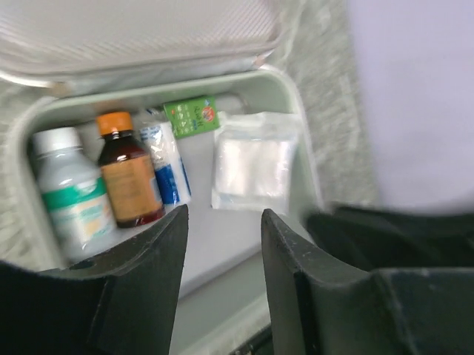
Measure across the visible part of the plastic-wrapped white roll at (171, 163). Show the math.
Real span ~ 2.6 cm
Edges: (155, 169), (181, 160)
Apparent span = sqrt((181 - 155)**2 + (169 - 160)**2) = 28 px
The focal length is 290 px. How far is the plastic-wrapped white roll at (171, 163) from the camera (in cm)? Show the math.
Depth = focal length * real span / apparent span = 290 * 2.6 / 28 = 26.9 cm
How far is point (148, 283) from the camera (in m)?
0.08
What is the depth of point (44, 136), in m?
0.21
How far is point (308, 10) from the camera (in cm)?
43.4
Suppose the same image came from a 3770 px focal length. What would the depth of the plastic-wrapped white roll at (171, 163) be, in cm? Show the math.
Depth = focal length * real span / apparent span = 3770 * 2.6 / 28 = 350.1 cm
